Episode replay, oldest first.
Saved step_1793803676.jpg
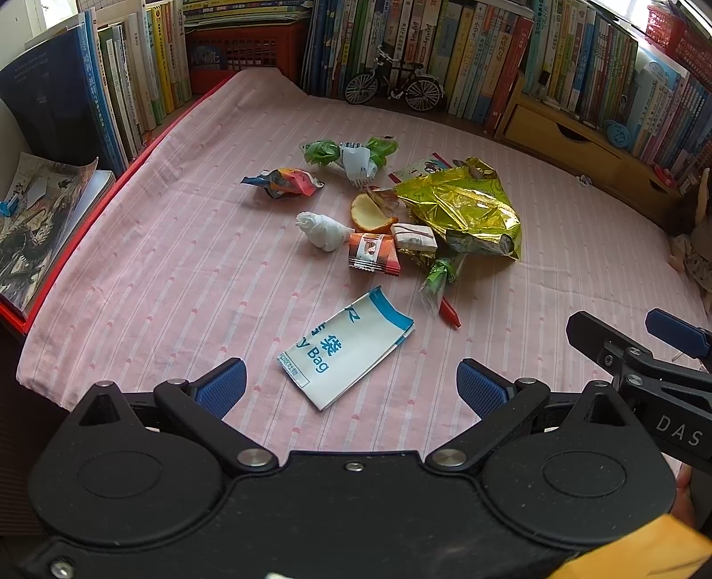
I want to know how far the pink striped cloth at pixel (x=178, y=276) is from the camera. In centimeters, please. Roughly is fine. ~31 centimetres
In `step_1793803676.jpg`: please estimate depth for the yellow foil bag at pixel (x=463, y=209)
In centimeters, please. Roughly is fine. ~33 centimetres
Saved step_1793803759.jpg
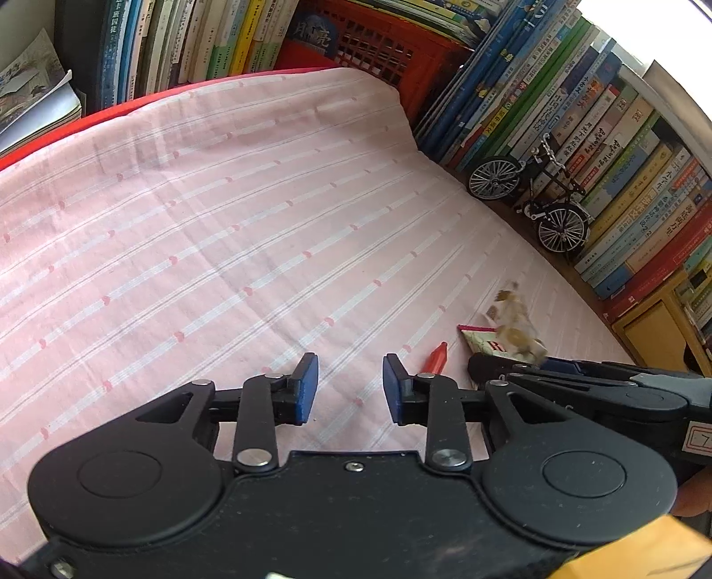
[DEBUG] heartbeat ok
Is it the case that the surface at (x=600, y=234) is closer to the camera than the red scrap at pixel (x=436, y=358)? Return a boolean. false
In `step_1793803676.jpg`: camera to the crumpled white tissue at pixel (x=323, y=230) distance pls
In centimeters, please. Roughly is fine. ~32 centimetres
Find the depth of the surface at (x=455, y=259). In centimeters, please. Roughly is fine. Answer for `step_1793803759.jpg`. ~27 centimetres
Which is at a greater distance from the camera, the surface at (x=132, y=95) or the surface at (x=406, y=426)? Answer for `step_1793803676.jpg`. the surface at (x=132, y=95)
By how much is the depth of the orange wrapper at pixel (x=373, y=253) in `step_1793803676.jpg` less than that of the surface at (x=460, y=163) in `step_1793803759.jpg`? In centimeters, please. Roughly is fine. 7 centimetres
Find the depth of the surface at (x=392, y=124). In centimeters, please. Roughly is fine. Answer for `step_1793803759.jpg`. ~34 centimetres
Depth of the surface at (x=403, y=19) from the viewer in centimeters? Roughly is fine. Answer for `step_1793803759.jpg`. ~28 centimetres
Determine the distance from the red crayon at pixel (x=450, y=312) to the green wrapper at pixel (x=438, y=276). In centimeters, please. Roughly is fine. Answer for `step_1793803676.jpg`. ~4 centimetres
